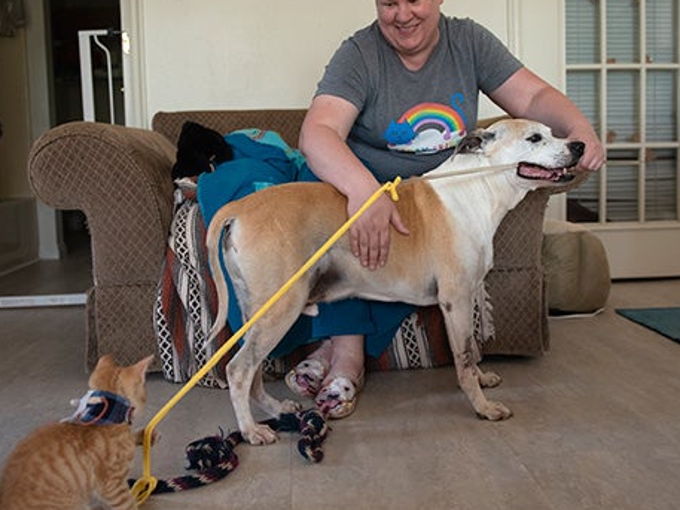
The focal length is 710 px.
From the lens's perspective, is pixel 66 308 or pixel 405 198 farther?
pixel 66 308

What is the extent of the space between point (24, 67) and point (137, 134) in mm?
3435

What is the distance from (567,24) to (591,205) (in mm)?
866

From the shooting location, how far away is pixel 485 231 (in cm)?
167

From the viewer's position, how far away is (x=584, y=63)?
333cm

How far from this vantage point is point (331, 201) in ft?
5.21

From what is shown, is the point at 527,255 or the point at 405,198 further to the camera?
the point at 527,255

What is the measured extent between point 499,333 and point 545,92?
682mm

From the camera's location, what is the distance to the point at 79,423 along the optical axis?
1.13 meters

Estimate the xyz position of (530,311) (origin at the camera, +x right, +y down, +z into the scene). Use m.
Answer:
(0.54, 0.16, 2.03)

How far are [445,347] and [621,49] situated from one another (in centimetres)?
208

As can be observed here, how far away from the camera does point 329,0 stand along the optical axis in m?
3.15

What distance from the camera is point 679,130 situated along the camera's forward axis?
11.1ft

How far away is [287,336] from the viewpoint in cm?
185

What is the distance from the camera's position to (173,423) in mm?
1642

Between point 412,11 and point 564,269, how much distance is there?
135 cm

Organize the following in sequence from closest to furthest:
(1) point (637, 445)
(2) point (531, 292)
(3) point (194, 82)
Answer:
(1) point (637, 445) < (2) point (531, 292) < (3) point (194, 82)

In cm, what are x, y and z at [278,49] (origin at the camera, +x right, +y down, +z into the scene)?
(-27, -92, 318)

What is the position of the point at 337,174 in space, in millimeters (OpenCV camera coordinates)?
(-6, -178, 1577)

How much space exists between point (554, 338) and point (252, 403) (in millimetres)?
1101

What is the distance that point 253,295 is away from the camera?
4.93 feet

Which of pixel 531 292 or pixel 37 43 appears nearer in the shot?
pixel 531 292

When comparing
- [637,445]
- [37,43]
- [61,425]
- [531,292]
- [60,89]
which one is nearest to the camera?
[61,425]
